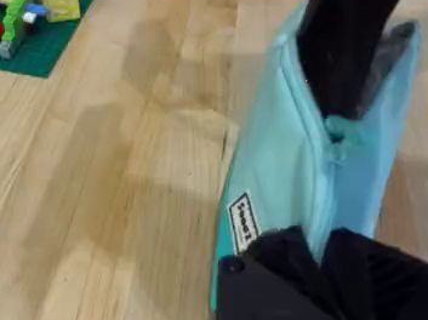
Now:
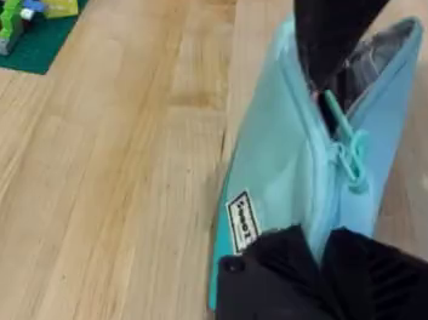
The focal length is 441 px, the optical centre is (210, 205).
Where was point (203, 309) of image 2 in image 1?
[204, 311]
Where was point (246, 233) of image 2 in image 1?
[247, 234]
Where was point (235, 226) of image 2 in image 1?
[236, 227]
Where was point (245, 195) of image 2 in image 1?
[246, 197]
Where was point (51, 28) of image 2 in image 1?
[53, 32]
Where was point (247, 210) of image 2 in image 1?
[248, 211]
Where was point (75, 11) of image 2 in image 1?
[77, 15]
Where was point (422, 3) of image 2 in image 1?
[423, 6]
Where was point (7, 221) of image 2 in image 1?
[10, 223]
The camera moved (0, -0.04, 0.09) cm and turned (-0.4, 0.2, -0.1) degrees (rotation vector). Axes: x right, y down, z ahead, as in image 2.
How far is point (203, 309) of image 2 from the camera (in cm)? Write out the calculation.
In image 1: (204, 311)
Lens distortion: small
Without the rotation = (204, 311) rotated by (0.4, -0.2, 0.1) degrees = (202, 308)
Disparity in x = 202 - 203 = -1 px, too small to triangulate
Depth by eye ≈ 25.6 cm
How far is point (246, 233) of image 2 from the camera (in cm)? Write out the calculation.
In image 1: (247, 234)
Lens distortion: small
Without the rotation = (247, 234) rotated by (0.4, -0.2, 0.1) degrees = (245, 231)
Disparity in y = 231 - 233 = -2 px, too small to triangulate
Depth by eye ≈ 21.6 cm
